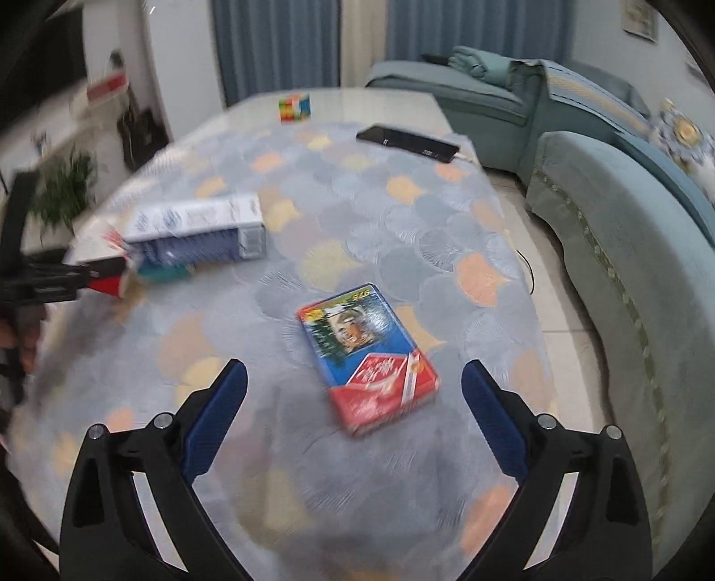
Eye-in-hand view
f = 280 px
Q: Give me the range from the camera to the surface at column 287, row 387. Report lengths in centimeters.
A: Close to 16.5 centimeters.
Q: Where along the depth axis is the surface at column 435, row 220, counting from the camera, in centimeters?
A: Looks like 27.1 centimeters.
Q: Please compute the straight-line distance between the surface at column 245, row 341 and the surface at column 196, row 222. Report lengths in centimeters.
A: That's roughly 10.9 centimeters.
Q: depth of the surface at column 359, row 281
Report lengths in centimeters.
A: It's about 22.0 centimeters away.
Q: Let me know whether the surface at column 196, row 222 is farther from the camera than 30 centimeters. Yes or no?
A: no
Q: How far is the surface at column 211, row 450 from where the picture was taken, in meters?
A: Looks like 0.070 meters.
